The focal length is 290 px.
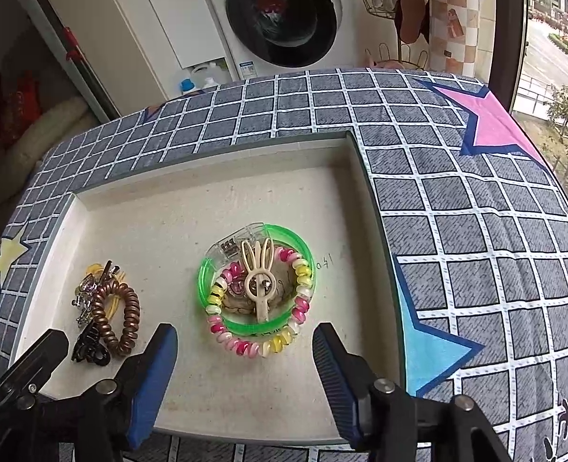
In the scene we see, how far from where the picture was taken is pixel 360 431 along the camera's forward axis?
6.1cm

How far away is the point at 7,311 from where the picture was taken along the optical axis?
0.220 metres

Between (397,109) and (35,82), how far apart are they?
1740mm

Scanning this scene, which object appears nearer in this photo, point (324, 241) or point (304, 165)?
point (324, 241)

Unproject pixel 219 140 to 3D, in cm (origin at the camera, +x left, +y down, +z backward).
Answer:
(6.8, -10.1, -30.5)

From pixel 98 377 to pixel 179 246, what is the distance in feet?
0.409

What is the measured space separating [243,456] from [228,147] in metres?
0.227

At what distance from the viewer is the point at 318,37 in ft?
3.124

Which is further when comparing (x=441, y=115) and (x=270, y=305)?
(x=441, y=115)

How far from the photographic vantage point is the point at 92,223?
266mm

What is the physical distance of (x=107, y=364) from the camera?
0.169m

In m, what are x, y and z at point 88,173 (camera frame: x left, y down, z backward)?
(0.271, -0.088, -0.338)

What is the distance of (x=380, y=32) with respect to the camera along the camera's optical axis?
1042 mm

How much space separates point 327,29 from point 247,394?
116.4cm

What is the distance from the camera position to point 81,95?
0.999 metres

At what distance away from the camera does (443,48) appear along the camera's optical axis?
706mm

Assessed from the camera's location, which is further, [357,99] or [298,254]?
[357,99]

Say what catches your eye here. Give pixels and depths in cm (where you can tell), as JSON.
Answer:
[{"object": "cream rabbit clip", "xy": [260, 274], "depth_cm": 17.5}, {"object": "shallow white tray", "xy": [167, 199], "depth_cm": 25.9}, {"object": "green bangle", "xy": [280, 234]}, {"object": "pink-yellow coil tie", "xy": [252, 345]}, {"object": "brown coil hair tie", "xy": [122, 315]}]
